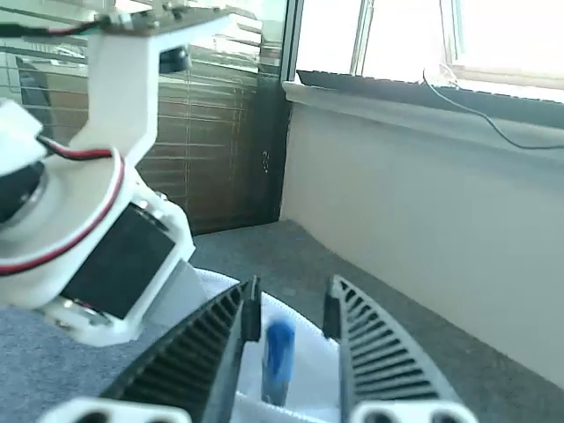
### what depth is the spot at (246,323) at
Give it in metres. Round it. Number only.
0.12

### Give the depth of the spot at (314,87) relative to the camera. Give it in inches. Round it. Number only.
25

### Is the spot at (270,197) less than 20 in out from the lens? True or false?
false

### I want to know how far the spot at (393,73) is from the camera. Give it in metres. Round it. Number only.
0.87

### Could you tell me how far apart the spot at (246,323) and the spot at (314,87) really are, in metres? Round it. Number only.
0.56

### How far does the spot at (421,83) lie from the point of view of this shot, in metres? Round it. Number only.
0.47

